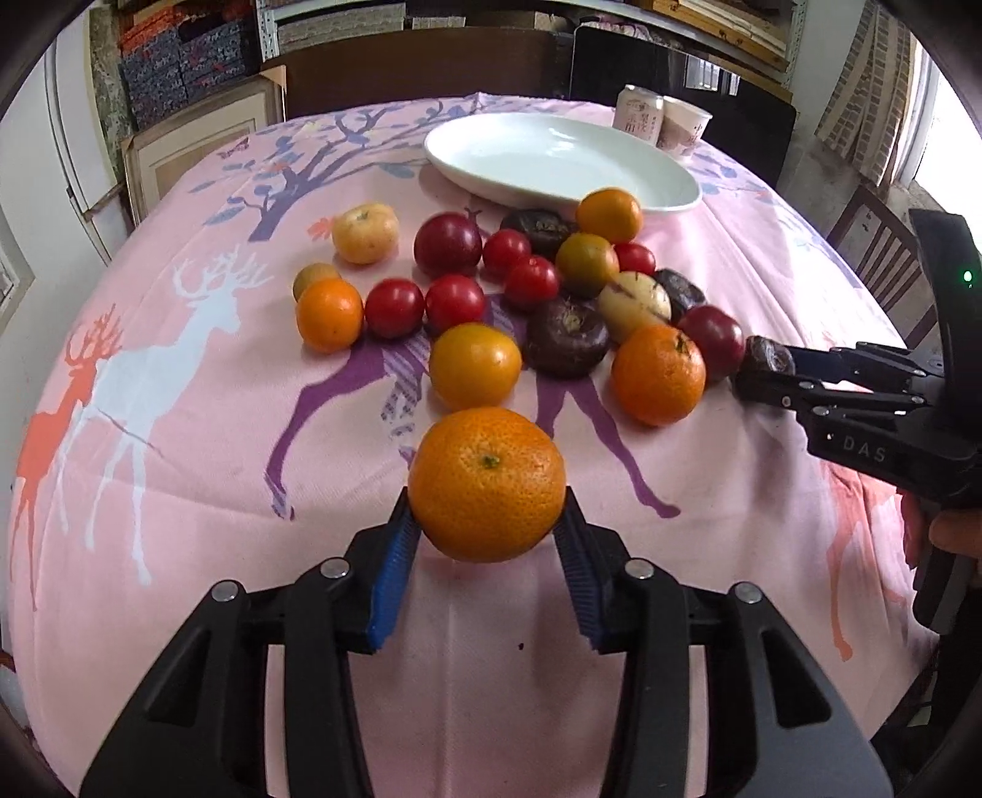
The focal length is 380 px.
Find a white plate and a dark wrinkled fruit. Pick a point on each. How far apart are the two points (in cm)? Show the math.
White plate: pixel (509, 159), depth ≈ 31.2 cm
Dark wrinkled fruit: pixel (568, 339), depth ≈ 16.8 cm
Difference across the image ≈ 21.0 cm
Depth difference = 31.2 − 16.8 = 14.4 cm
Straight-line distance = √(difference across the image² + depth difference²) = √(21.0² + 14.4²) = 25.5 cm
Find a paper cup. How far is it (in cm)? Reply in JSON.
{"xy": [683, 126], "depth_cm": 34.2}
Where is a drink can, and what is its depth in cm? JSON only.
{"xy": [639, 115], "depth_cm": 34.2}
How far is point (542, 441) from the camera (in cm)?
10.3
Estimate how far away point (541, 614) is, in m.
0.120
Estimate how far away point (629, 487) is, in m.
0.150
